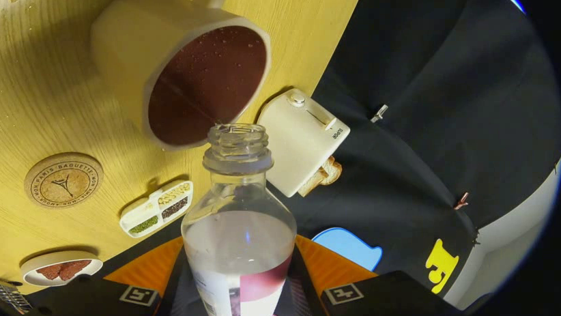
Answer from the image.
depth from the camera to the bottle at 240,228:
9.7 centimeters
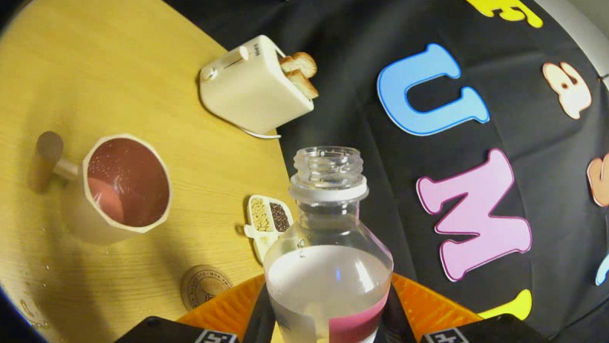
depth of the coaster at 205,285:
25.8 centimeters
